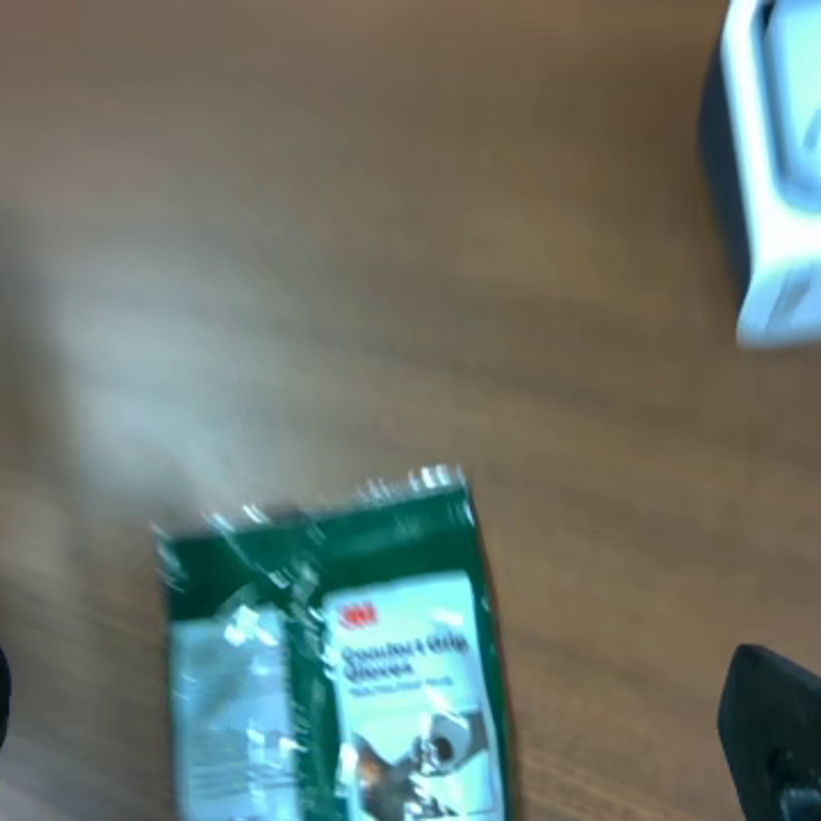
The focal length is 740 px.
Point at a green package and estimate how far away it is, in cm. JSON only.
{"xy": [338, 703], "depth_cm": 29.0}
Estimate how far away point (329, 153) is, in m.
0.387
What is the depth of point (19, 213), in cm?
42.0
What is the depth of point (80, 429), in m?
0.368
